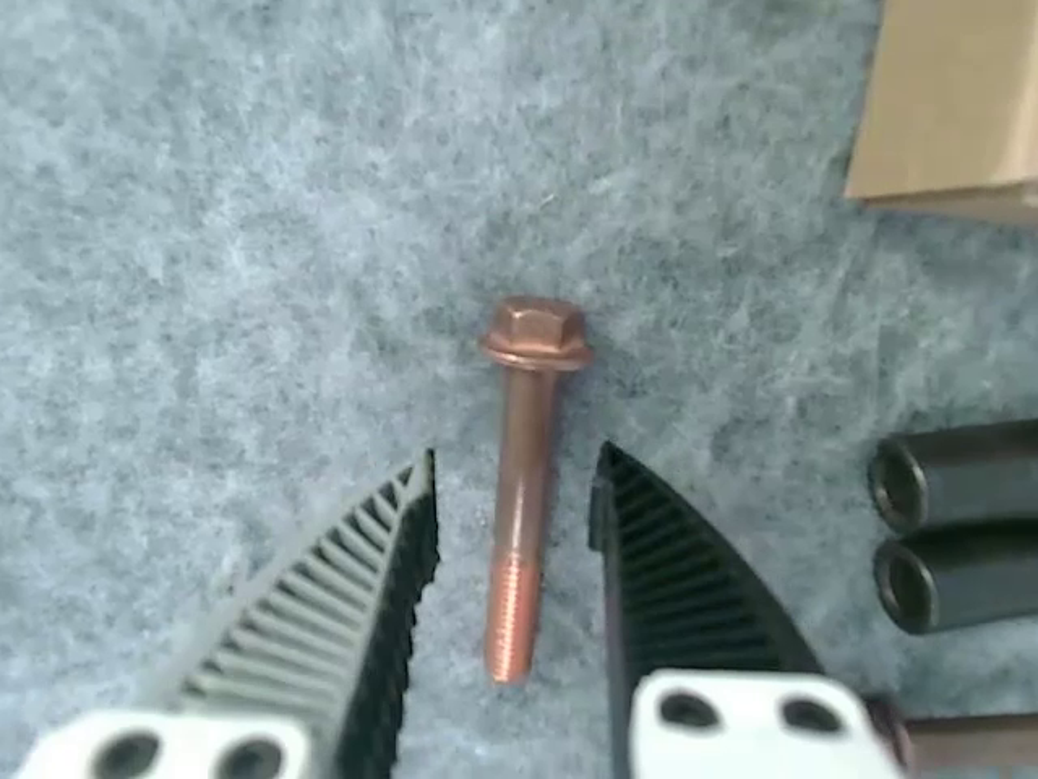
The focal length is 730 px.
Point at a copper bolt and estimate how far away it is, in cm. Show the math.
Location: (523, 487)
Opposite edges: (535, 299), (538, 615)
Size in the image = sqrt((538 - 535)**2 + (615 - 299)**2) = 316 px
True size ~ 6.0 cm
Distance from the camera = focal length * true size / size in the image = 730 * 6.0 / 316 = 13.9 cm
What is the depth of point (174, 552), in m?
0.137
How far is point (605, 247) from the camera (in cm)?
12.7
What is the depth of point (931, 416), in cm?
13.6
